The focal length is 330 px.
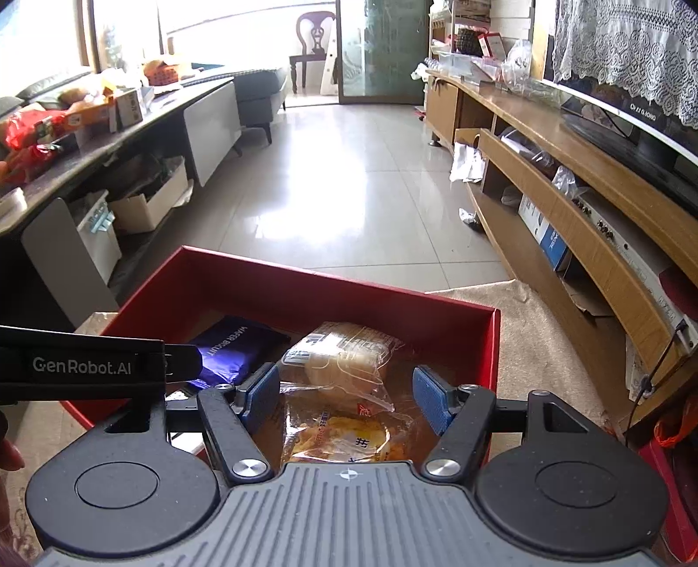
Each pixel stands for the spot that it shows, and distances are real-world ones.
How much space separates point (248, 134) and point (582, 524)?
76.98 inches

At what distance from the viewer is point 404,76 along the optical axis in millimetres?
2212

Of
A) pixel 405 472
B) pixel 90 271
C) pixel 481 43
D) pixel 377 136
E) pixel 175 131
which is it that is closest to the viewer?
pixel 405 472

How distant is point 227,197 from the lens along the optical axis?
1.09 m

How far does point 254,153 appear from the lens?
1425 millimetres

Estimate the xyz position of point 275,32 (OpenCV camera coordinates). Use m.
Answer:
(-0.742, -2.550, 2.539)

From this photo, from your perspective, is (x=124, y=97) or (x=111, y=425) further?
(x=124, y=97)

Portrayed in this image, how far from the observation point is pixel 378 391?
18.3cm

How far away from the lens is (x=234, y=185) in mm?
1158

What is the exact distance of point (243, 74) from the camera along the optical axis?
4.050ft

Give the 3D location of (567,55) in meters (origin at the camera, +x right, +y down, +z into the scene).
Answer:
(0.520, -0.552, 0.507)

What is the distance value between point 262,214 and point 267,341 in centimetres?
80.1

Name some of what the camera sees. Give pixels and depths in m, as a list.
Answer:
- bread bag (344,363): 0.193 m

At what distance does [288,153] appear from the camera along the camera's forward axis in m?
1.42

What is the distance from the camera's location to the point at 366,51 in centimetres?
207.1

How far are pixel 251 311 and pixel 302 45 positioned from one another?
11.400 ft

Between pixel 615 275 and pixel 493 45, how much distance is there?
1.13 meters

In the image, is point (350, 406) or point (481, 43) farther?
point (481, 43)
